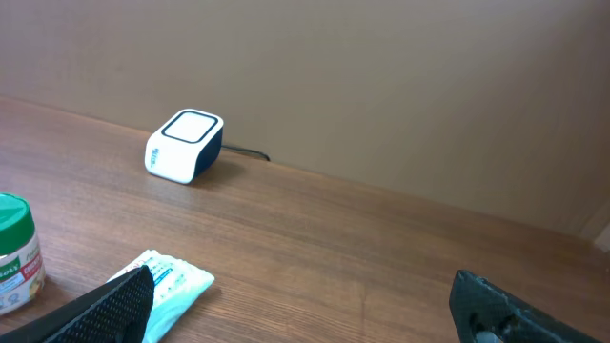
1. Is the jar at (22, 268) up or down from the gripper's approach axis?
down
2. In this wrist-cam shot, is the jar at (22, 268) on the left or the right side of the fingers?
left
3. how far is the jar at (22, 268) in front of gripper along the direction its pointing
11.6 cm
